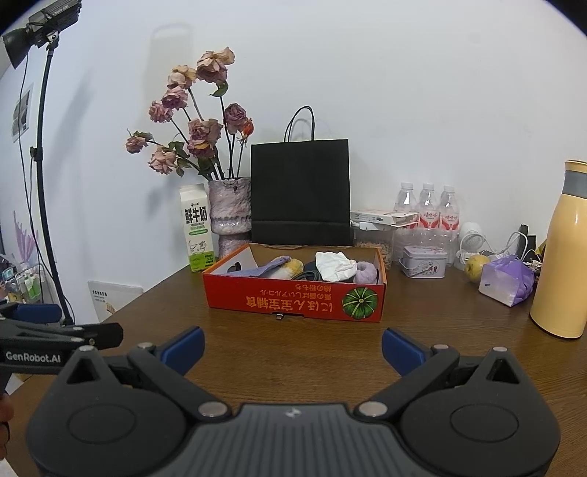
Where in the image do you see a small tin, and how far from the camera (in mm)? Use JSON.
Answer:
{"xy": [424, 261], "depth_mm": 603}

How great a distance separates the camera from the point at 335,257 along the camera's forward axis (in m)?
0.544

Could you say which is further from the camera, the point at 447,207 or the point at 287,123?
the point at 287,123

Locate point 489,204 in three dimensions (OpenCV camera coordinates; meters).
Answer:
(0.575, -0.178, 0.635)

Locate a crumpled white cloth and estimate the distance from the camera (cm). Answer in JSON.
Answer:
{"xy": [336, 266], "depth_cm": 50.6}

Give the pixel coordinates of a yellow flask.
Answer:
(567,253)

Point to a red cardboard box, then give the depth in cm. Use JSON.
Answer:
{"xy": [294, 303], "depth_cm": 46.3}

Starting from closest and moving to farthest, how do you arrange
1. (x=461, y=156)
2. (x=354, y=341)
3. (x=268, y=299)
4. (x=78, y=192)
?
1. (x=354, y=341)
2. (x=268, y=299)
3. (x=461, y=156)
4. (x=78, y=192)

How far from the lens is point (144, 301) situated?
0.545 m

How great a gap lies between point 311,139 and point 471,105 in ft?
1.614

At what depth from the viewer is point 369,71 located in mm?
600

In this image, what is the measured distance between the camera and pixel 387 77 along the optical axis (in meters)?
0.595

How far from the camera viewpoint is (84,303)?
1.174 meters

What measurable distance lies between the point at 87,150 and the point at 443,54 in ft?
4.589

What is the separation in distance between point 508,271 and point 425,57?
2.025 ft

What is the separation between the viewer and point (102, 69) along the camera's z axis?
738 millimetres

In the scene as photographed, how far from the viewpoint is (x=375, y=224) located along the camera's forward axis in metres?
0.623

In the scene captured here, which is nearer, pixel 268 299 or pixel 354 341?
pixel 354 341

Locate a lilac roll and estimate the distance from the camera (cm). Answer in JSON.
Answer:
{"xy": [367, 272], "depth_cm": 50.2}

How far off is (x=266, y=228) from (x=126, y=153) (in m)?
0.677

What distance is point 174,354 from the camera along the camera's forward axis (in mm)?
95

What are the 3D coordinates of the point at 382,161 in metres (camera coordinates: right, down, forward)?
(0.242, -0.283, 0.681)

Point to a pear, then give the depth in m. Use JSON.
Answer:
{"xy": [475, 268], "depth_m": 0.537}
